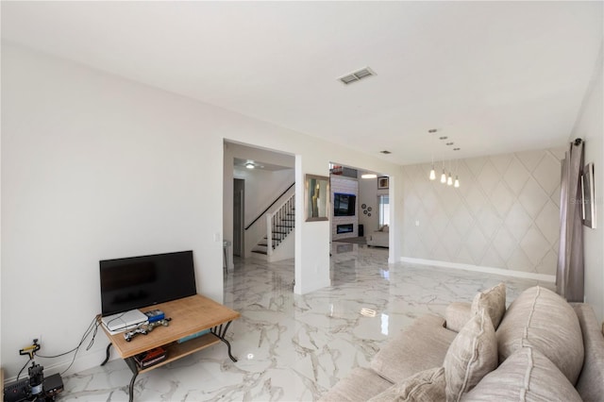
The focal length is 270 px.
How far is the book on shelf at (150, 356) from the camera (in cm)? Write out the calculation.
Endpoints: (136, 363), (167, 352)
Actual size ≈ 26.9 cm
Size in the image = √((167 − 136)² + (363 − 352)²) = 33 px
Depth = focal length × actual size / size in the image = 270 × 26.9 / 33 = 220.1 cm
